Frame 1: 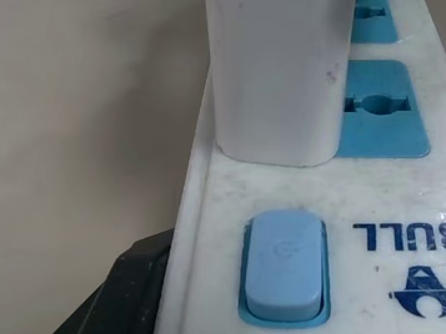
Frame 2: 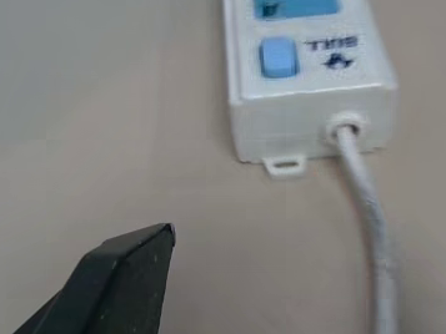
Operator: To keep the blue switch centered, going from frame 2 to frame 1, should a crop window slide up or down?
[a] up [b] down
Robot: b
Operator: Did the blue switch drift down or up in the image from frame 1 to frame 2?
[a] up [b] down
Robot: a
